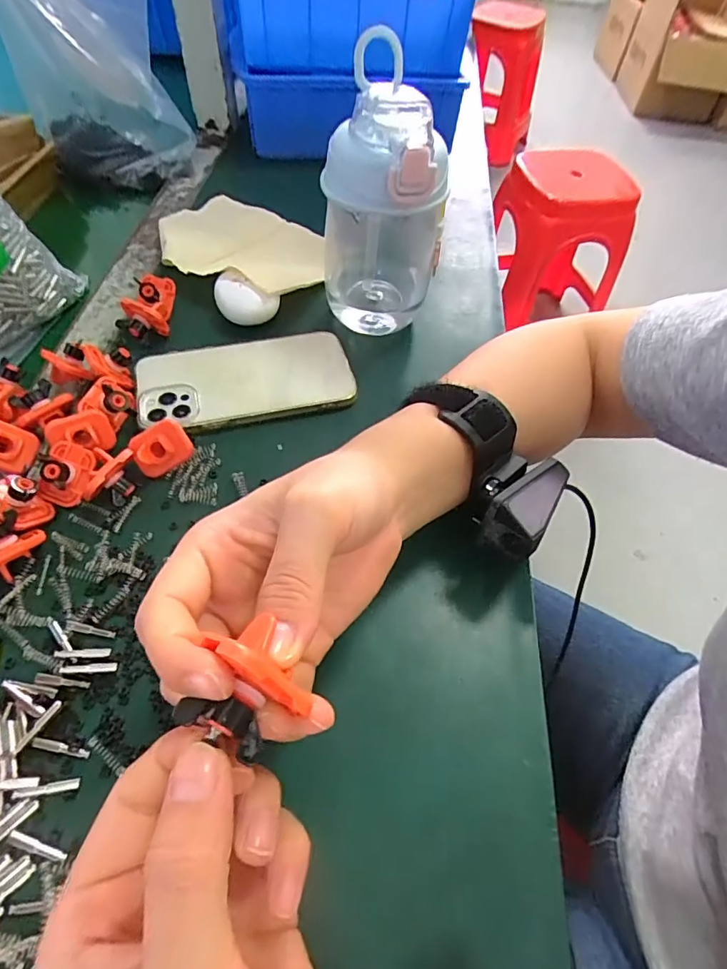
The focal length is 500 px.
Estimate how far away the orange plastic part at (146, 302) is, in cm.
38.0
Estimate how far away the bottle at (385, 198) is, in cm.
34.3
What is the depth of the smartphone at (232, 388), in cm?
35.1
